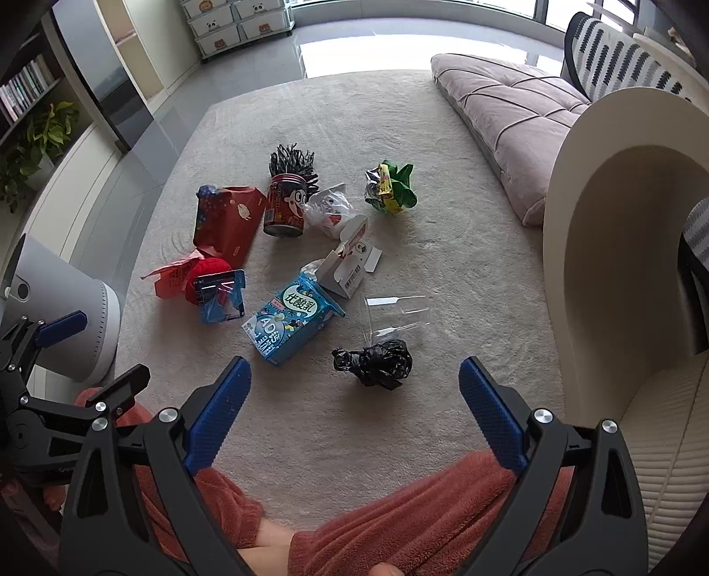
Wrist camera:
1. What's the camera depth reading for point (282, 111)? (Unit: meters)
0.626 m
2. what is distance of point (422, 315) to the camera
(Unit: meters)
0.361 m
3. Depth of point (201, 407) from the viewer? (Unit: meters)
0.080 m
